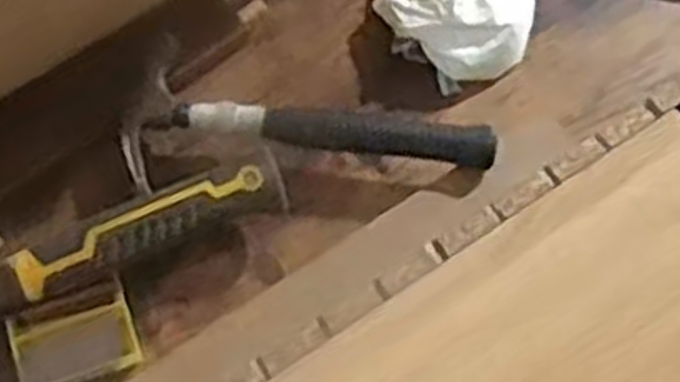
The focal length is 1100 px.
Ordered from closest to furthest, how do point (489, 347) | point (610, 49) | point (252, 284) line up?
point (489, 347) < point (252, 284) < point (610, 49)

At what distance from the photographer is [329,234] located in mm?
613

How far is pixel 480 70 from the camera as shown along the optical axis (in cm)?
64.4

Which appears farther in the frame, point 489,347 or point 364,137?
point 364,137

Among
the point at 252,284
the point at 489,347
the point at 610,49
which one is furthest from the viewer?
the point at 610,49

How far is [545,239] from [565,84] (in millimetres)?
137

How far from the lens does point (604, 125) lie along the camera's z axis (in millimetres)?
609

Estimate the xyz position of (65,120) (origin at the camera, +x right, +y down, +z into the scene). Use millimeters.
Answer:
(-160, -41, 628)

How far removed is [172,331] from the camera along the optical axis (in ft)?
1.933

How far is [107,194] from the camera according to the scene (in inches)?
24.32

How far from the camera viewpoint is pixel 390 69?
0.656 m

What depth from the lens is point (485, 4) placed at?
2.068 feet

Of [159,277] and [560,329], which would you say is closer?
[560,329]

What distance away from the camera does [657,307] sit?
54.3cm

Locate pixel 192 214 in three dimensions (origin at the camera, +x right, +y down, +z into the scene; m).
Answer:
(-0.078, 0.012, 0.576)

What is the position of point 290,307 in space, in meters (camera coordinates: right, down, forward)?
(-0.026, 0.061, 0.579)

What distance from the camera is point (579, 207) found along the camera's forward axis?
57.6 cm

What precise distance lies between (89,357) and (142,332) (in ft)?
0.102

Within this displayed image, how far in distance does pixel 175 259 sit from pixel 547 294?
20.2cm

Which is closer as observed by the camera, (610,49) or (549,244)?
(549,244)

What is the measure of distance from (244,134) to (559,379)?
0.209 metres

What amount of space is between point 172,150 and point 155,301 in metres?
0.089

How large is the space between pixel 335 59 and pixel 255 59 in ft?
0.163
